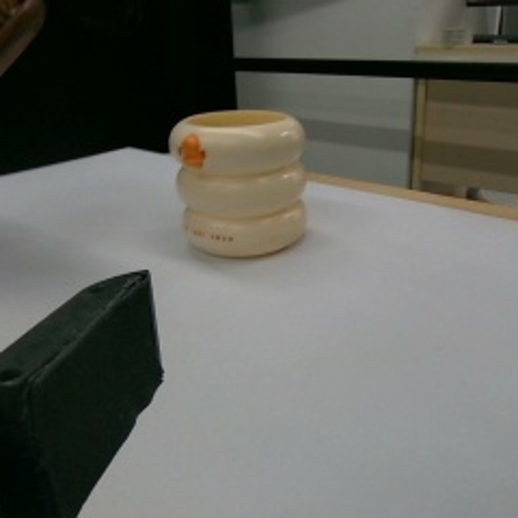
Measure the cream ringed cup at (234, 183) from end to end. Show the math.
Real span ≈ 9.6 cm
Opposite edges: (177, 187), (305, 180)
Apparent span = √((305 - 177)² + (187 - 180)²) = 128 px
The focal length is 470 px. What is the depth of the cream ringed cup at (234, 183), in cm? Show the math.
Depth = focal length × real span / apparent span = 470 × 9.6 / 128 = 35.2 cm
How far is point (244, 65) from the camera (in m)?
1.437
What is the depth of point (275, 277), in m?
0.338
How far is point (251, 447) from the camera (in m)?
0.198
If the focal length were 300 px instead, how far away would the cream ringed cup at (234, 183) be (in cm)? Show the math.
Depth = focal length × real span / apparent span = 300 × 9.6 / 128 = 22.5 cm
